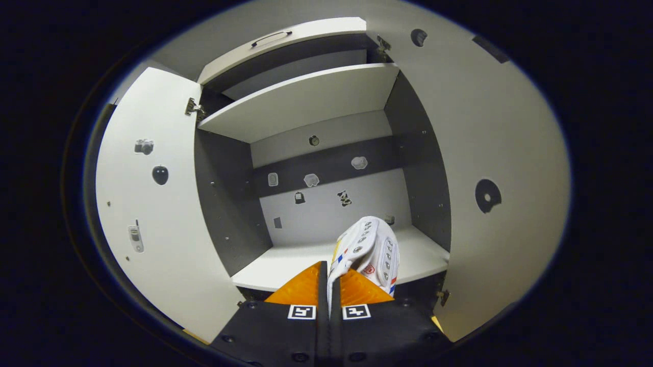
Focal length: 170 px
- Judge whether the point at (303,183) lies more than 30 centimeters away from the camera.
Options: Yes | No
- Yes
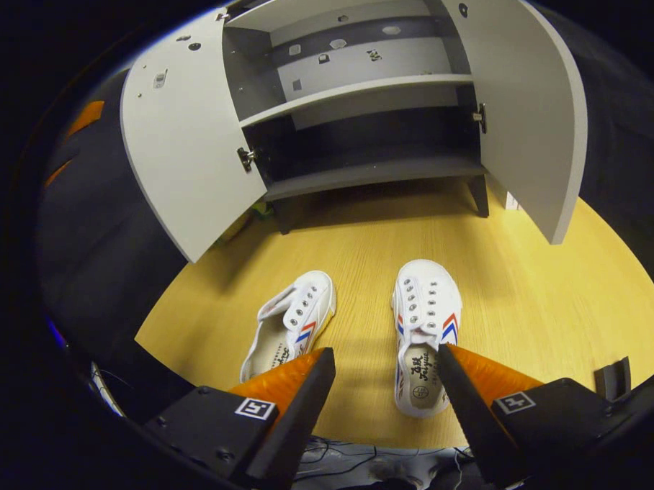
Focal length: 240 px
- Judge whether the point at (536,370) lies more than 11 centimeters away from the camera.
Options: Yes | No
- Yes
